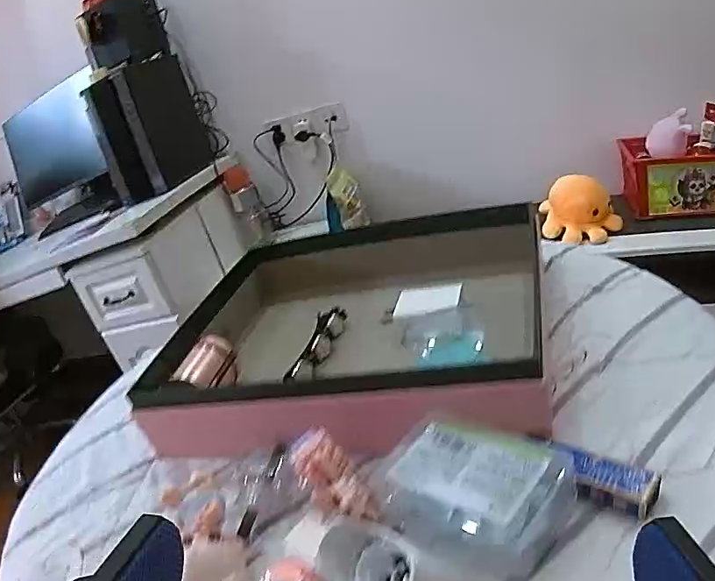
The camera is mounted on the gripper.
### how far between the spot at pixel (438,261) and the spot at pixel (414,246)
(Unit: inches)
Approx. 1.0 inches

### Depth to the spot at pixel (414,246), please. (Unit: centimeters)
Approx. 49.7 centimeters

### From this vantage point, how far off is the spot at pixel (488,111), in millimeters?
Approx. 1391 millimeters

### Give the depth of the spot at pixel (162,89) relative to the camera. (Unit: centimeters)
Approx. 137.2 centimeters

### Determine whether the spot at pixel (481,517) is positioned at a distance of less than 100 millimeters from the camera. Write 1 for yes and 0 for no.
0

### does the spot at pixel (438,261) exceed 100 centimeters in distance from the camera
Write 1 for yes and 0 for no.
0

